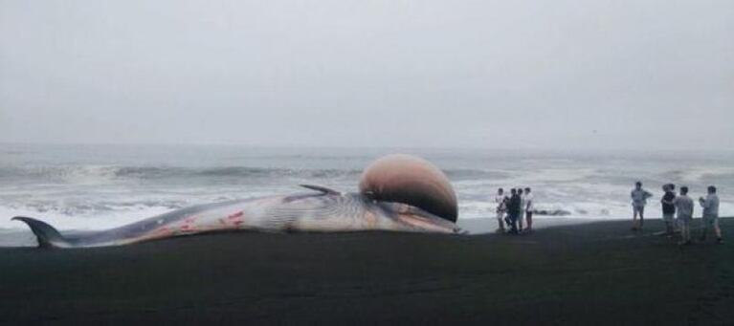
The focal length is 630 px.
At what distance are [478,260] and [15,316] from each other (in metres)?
5.64

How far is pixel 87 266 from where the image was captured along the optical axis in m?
8.23

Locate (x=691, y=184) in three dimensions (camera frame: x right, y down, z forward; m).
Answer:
(17.98, 1.22, 35.12)

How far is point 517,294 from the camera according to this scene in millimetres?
6469

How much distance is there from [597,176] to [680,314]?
3589cm

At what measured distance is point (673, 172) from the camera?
46000 millimetres

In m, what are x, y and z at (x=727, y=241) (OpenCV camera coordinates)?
(6.45, 1.40, 11.34)

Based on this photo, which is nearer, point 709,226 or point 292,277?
point 292,277

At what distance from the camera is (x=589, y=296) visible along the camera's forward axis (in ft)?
20.9

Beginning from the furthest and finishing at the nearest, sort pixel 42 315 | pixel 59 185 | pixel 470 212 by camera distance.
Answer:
pixel 59 185 → pixel 470 212 → pixel 42 315

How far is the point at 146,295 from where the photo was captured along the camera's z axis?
21.0ft

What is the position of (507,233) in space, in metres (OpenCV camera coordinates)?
(2.94, 1.48, 13.24)

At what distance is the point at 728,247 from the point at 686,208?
3.47 ft

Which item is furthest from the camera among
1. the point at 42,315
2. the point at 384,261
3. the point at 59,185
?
the point at 59,185

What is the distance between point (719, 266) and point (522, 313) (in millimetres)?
4302

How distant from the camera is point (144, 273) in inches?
300

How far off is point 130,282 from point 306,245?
344 cm

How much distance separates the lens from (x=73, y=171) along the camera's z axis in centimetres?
3834

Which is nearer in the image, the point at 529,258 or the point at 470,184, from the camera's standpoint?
the point at 529,258

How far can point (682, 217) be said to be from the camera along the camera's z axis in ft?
37.3

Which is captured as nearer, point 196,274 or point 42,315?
point 42,315

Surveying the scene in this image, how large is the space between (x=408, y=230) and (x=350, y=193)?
1532 millimetres

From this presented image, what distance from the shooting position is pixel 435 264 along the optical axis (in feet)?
27.7
